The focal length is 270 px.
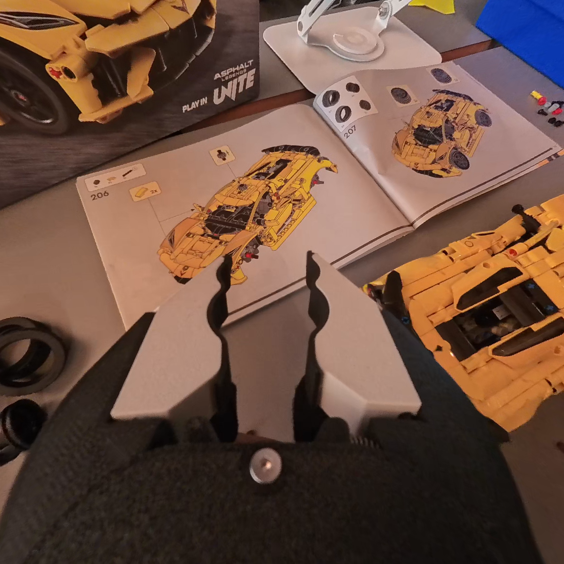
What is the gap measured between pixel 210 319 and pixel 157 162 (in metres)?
0.24

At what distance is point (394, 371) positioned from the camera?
0.07 metres

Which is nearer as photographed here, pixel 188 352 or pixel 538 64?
pixel 188 352

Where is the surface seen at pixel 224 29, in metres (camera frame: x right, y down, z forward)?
(-0.053, -0.231, 0.240)

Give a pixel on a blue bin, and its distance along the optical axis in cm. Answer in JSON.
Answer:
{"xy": [538, 21], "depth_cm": 38.2}

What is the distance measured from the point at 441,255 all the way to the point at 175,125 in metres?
0.28

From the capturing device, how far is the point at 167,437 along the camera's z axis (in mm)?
61

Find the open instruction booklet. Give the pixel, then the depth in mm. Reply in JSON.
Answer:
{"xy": [281, 190], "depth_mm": 260}

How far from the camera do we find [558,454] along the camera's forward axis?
0.20m

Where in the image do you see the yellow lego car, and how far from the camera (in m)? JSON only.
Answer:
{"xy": [490, 310], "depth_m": 0.193}

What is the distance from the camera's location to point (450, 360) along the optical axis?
0.17m

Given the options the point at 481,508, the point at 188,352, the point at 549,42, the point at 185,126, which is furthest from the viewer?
the point at 549,42

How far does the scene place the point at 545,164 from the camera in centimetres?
32.8

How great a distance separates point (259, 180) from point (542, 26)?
1.552 feet

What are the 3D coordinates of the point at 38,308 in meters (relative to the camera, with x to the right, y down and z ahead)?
(-0.191, 0.021, 0.200)

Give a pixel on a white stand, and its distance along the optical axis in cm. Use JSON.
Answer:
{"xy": [350, 42], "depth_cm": 37.1}

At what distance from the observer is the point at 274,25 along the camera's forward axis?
38.6cm

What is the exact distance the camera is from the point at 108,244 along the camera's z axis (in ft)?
0.72

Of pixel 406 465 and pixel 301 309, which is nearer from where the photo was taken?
pixel 406 465

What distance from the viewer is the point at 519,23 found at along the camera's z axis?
1.311 feet

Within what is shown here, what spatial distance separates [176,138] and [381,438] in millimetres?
323
